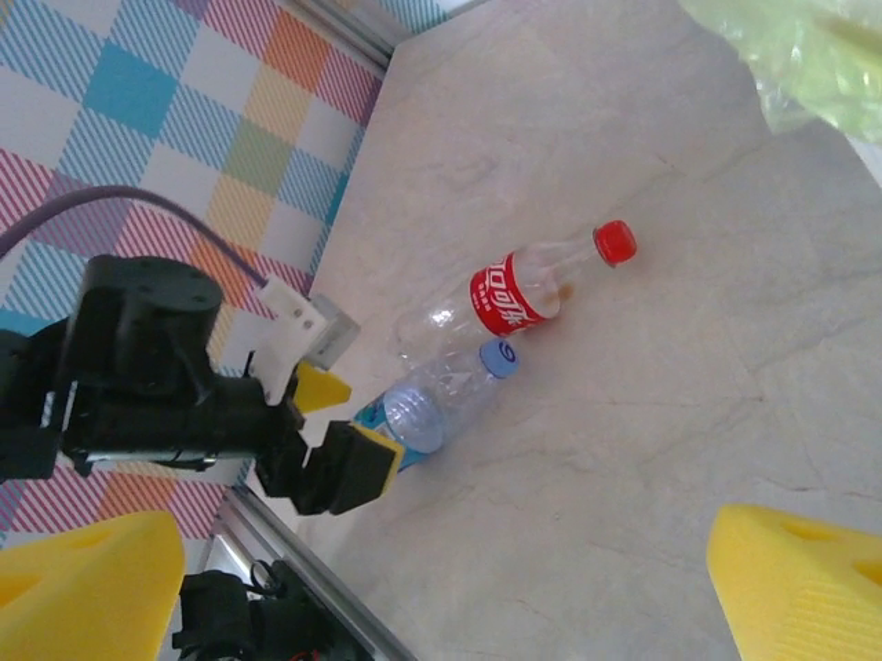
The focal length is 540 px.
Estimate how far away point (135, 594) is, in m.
0.081
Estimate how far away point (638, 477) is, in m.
0.361
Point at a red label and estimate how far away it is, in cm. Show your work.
Pixel: (503, 310)
Edges: (486, 267), (517, 330)
Apparent size = sqrt((517 - 486)^2 + (330 - 267)^2) = 70 px
Physical size ≈ 5.7 cm
Distance = focal length * physical size / apparent size = 540 * 5.7 / 70 = 44.0 cm
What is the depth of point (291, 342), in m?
0.359
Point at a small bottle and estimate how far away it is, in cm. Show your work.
Pixel: (443, 395)
Edges: (420, 367), (466, 426)
Apparent size = sqrt((466 - 420)^2 + (426 - 367)^2) = 75 px
Physical size ≈ 6.8 cm
Distance = focal length * physical size / apparent size = 540 * 6.8 / 75 = 49.0 cm
